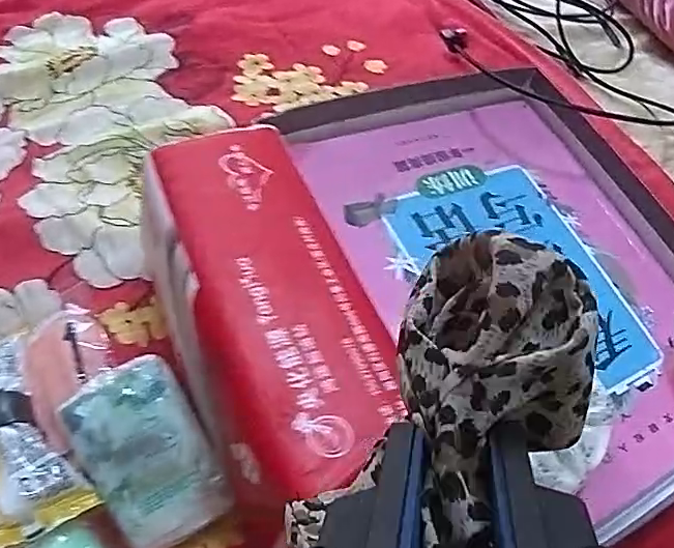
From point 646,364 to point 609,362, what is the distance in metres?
0.026

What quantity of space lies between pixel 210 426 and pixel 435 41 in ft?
1.250

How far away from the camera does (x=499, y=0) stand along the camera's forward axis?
55.4cm

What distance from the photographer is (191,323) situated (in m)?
0.253

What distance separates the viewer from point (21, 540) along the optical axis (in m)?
0.229

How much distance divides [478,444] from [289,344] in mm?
138

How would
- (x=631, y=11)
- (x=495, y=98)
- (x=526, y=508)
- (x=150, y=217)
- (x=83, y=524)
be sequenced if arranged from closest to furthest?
(x=526, y=508) < (x=83, y=524) < (x=150, y=217) < (x=495, y=98) < (x=631, y=11)

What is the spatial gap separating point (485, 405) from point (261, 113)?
0.361 meters

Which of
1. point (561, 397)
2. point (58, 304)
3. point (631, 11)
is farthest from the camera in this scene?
point (631, 11)

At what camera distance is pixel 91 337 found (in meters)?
0.306

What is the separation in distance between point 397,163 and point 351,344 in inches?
7.78

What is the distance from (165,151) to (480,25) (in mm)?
360

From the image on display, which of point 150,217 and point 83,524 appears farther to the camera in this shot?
point 150,217

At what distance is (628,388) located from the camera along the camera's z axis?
33.2cm

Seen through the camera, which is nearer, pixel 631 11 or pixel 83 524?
pixel 83 524

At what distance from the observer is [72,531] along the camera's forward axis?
240 mm

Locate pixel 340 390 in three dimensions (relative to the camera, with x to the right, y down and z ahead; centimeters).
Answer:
(0.1, 4.3, 23.3)

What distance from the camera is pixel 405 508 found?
94 mm

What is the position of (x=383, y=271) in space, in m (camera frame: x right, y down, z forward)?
(0.027, -0.001, 0.364)

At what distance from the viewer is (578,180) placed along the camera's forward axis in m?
0.425

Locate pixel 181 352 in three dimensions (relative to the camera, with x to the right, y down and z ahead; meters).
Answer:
(-0.071, 0.035, 0.281)

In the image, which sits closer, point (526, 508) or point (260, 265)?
point (526, 508)

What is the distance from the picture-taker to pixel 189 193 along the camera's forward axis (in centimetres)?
27.3
